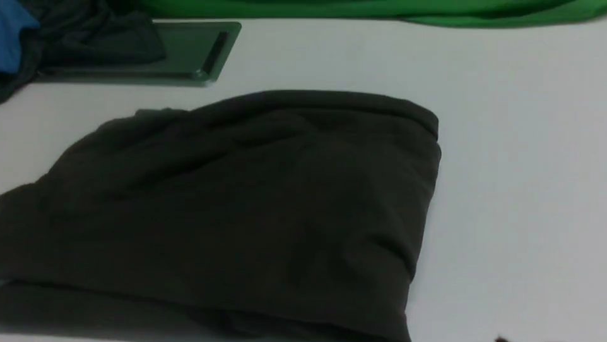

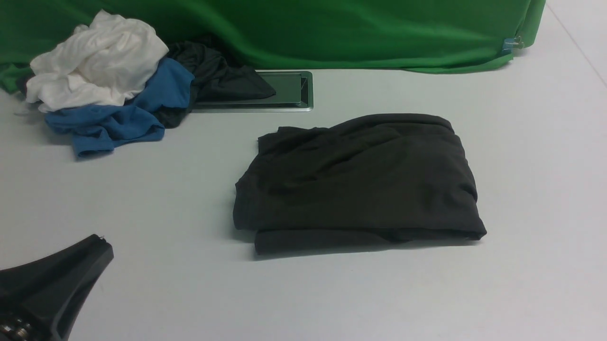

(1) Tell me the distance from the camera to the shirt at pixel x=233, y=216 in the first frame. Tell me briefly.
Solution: Approximately 39.4 centimeters.
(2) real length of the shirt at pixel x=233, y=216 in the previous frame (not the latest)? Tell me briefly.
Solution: Around 30.4 centimeters, longest side.
